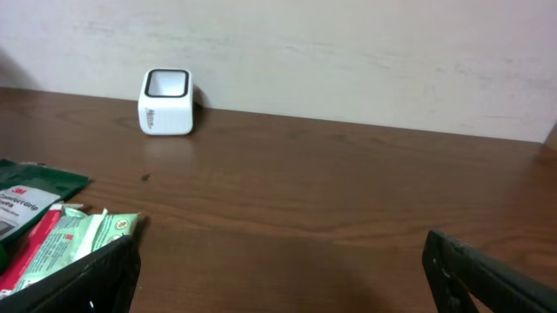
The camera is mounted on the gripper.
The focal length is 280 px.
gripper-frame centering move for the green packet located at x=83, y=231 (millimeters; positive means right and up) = [-186, -108]
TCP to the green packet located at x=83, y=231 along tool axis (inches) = 6
